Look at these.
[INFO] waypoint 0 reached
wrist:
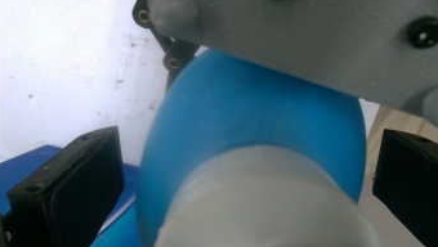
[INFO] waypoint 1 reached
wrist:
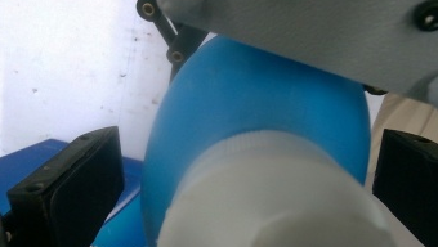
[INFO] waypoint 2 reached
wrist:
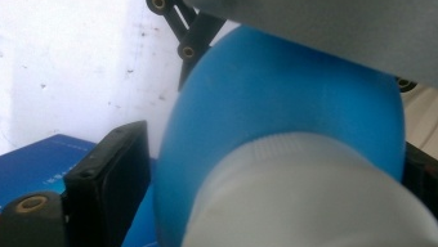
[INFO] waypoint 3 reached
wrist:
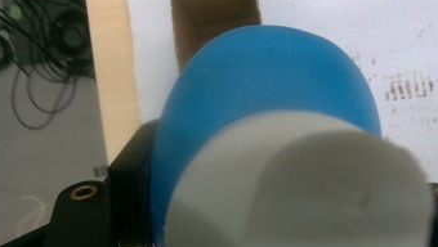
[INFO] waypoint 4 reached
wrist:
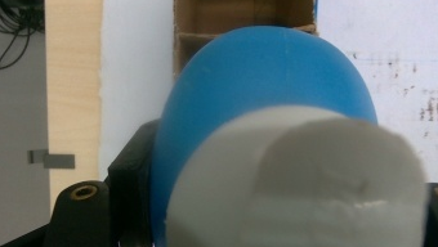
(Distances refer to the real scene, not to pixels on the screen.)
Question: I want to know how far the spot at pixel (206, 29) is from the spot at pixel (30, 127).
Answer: 90.8 cm

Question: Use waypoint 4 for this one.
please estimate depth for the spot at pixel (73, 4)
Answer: 35.7 cm

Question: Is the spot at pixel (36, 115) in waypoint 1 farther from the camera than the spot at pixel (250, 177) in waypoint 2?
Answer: yes

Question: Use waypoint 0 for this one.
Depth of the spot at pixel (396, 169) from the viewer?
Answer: 8.8 cm

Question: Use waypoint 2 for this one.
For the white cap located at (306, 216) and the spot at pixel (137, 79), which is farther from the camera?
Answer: the spot at pixel (137, 79)

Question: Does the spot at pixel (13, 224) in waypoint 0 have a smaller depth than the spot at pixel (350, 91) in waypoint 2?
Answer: yes

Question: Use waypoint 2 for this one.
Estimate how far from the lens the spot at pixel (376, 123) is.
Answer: 8.8 cm

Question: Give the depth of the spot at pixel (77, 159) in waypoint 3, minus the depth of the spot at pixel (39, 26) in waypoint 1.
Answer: 83.3 cm

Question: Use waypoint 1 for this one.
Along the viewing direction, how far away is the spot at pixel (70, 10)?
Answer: 32.5 cm

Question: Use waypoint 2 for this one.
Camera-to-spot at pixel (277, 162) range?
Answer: 6.3 cm

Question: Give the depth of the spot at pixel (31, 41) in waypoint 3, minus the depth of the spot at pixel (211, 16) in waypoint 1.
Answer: 108.3 cm

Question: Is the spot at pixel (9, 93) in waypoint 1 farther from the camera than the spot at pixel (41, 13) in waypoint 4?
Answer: no

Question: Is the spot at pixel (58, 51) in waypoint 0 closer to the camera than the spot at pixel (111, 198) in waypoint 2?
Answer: no

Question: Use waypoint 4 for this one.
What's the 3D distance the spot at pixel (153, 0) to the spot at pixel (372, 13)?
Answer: 27.5 cm

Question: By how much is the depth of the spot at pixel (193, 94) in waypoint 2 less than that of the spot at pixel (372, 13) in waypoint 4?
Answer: 25.0 cm

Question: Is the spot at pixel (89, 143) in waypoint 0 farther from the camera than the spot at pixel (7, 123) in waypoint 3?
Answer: no

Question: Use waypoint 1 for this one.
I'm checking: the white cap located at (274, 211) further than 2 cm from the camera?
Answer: yes

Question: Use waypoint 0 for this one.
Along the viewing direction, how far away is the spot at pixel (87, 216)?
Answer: 8.0 cm

